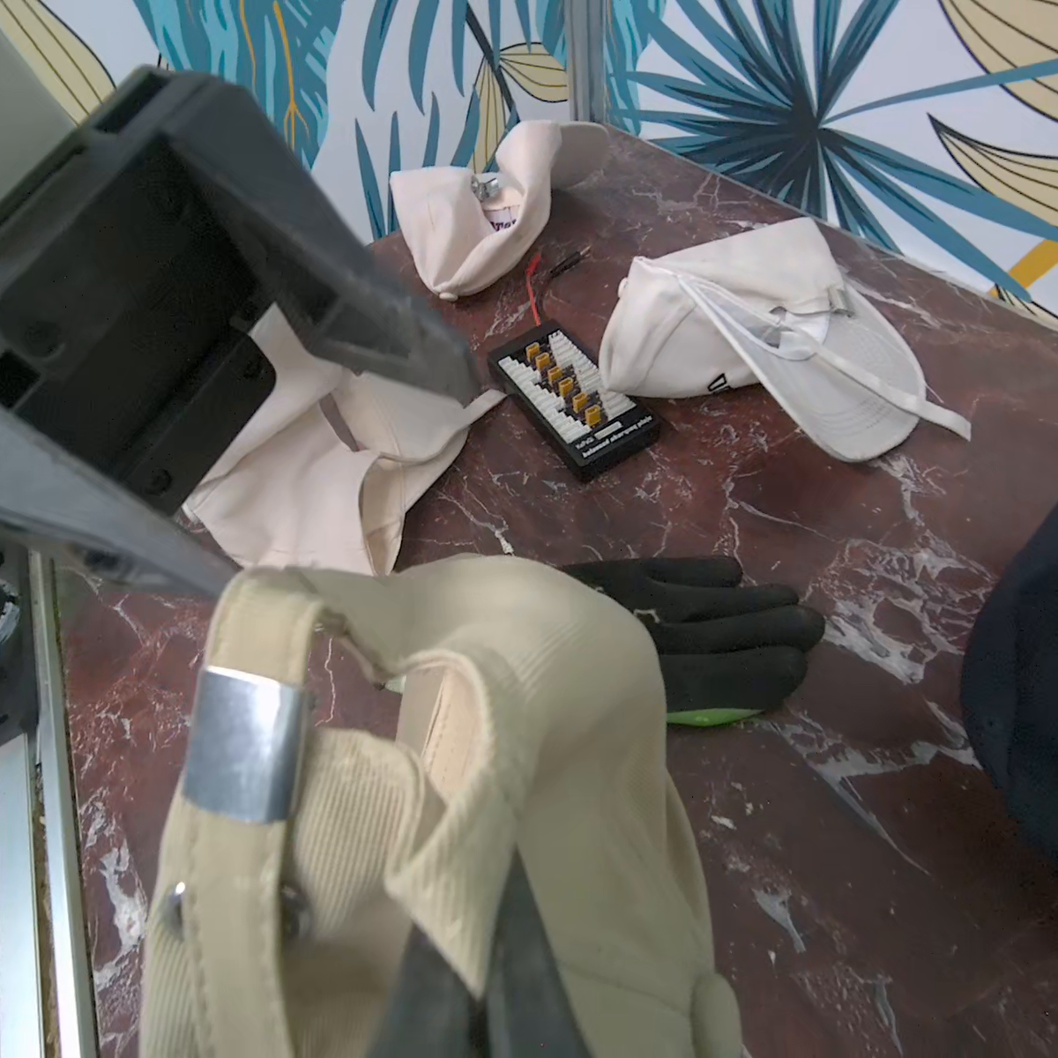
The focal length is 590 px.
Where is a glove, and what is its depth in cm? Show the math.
Position in the image: (733, 637)
Endpoints: (692, 558), (696, 725)
Apparent span = sqrt((696 - 692)**2 + (725 - 558)**2) = 167 px
Physical span ~ 9.0 cm
Depth = focal length * physical span / apparent span = 590 * 9.0 / 167 = 31.8 cm
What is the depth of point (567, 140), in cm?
53.0
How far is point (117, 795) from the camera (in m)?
0.359
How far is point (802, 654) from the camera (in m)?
0.310
